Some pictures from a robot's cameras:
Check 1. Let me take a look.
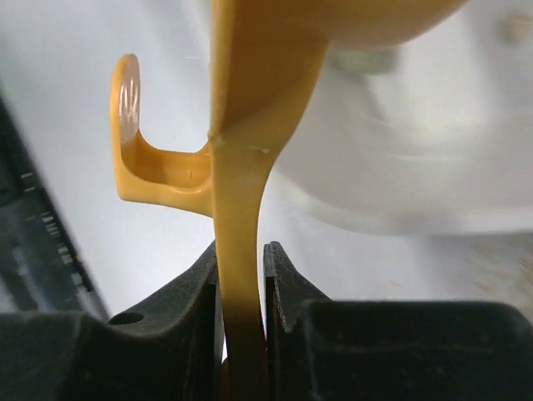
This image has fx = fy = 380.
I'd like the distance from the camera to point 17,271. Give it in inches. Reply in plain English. It's 15.2 inches away.
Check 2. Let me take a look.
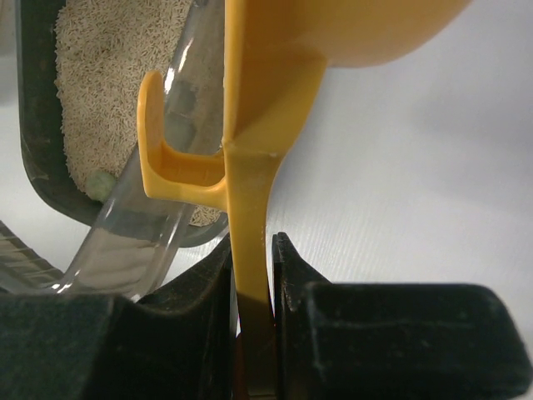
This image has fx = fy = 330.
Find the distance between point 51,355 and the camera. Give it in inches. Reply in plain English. Approximately 1.3 inches.
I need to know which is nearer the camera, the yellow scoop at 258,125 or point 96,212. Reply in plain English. the yellow scoop at 258,125
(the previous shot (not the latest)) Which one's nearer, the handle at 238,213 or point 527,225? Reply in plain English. Should be the handle at 238,213.
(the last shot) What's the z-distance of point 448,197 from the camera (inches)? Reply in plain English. Close to 10.4 inches.
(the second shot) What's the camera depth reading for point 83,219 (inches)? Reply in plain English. It's about 12.9 inches away.
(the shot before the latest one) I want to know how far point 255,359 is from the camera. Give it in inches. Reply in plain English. Approximately 3.7 inches.
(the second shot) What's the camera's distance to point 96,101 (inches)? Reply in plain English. Maybe 13.4 inches.
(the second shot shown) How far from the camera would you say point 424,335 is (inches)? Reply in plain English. Approximately 1.3 inches.
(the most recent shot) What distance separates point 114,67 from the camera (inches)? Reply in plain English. Roughly 13.3 inches.
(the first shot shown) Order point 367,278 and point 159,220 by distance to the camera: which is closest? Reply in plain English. Pretty sure it's point 367,278.
